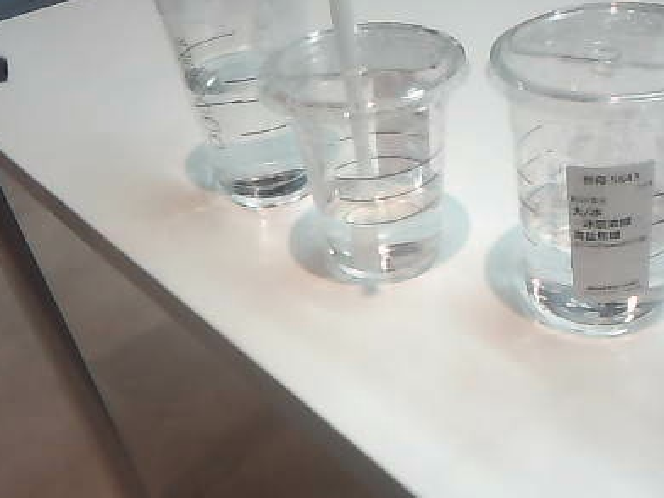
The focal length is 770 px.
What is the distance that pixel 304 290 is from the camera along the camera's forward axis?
15.77 inches

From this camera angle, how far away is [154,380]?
1.522 metres

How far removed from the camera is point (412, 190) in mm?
367

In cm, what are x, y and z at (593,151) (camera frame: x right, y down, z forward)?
(9.7, -3.6, 28.1)

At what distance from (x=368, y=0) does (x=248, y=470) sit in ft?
2.694

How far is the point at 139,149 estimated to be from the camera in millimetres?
567

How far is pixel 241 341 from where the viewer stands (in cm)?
37.6

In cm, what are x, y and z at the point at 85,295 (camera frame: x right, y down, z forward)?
(-55.2, 10.7, 179.9)

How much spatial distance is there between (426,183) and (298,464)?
0.999m

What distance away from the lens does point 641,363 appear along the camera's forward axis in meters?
0.320

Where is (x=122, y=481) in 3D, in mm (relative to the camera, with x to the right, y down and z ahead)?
(-318, 356, 1197)

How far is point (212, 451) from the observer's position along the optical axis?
4.411 ft

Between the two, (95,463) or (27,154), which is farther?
(95,463)

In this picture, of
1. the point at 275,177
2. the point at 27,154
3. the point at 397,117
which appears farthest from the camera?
the point at 27,154

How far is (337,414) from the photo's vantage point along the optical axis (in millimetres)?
325

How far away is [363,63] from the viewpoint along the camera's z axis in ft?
1.161

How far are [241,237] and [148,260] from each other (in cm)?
5.3

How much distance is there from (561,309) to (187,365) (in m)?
1.280

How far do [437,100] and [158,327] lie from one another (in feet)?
4.568

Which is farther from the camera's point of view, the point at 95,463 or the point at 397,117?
the point at 95,463

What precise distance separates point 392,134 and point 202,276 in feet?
0.467

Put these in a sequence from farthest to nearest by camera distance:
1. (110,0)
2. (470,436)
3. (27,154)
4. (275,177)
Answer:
(110,0), (27,154), (275,177), (470,436)

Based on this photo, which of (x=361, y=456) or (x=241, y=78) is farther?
(x=241, y=78)
